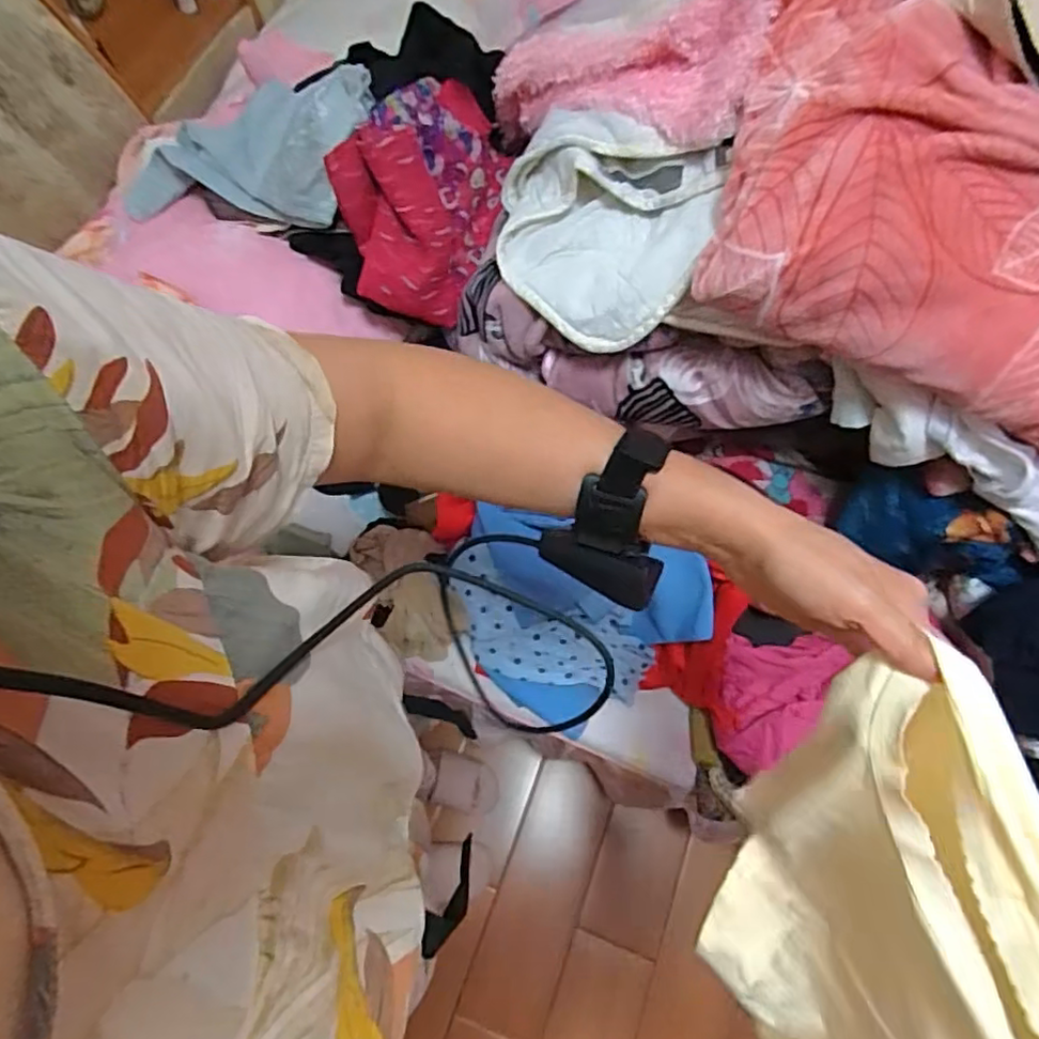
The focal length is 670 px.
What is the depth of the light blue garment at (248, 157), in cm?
76.9
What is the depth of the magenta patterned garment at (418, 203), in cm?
72.5
